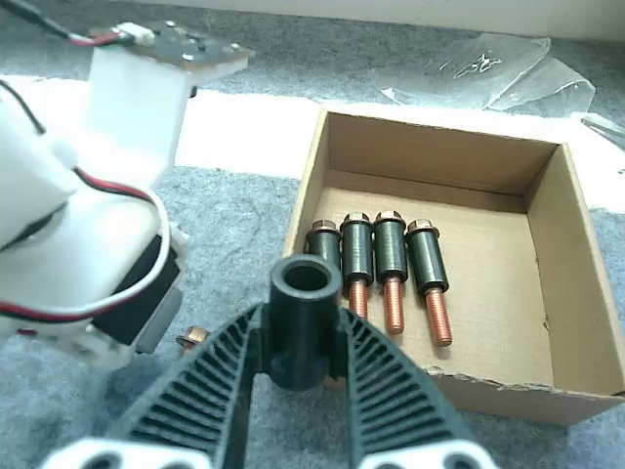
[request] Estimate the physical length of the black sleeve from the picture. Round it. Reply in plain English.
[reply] Approximately 4 cm.
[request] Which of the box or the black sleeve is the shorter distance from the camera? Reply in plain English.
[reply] It's the black sleeve.
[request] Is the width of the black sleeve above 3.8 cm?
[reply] no
